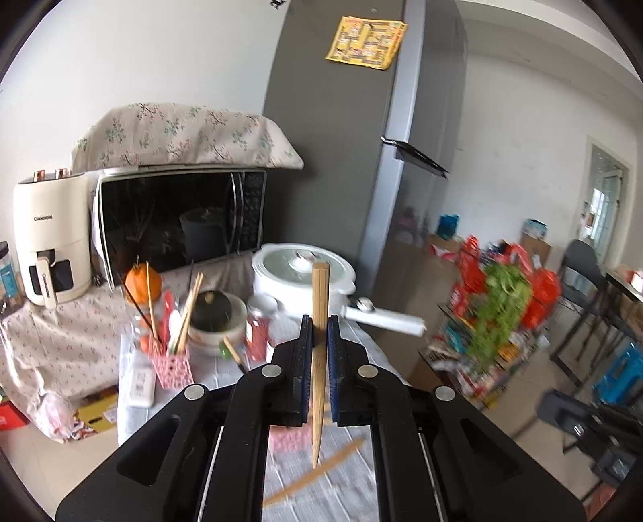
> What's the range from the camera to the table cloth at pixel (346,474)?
29.1 cm
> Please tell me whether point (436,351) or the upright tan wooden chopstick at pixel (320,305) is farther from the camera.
point (436,351)
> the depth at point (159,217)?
45.9 cm
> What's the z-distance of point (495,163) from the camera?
201.0 cm
